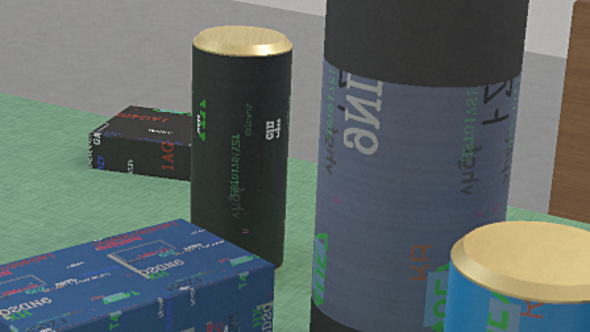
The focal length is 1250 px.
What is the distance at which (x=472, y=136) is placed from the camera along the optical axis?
522 mm

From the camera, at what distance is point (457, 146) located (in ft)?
1.710

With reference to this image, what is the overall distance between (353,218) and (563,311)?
15.0cm

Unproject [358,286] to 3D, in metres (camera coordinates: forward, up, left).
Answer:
(0.548, -0.053, -0.028)

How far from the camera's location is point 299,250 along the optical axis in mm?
740

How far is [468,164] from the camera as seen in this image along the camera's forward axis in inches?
20.71

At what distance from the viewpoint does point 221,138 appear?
2.181ft

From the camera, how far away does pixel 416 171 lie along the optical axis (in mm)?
523

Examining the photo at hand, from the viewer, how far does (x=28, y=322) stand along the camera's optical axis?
47.6cm

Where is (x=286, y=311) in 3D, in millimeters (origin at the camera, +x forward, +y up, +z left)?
(662, -77, 5)

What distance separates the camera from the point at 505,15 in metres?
0.512
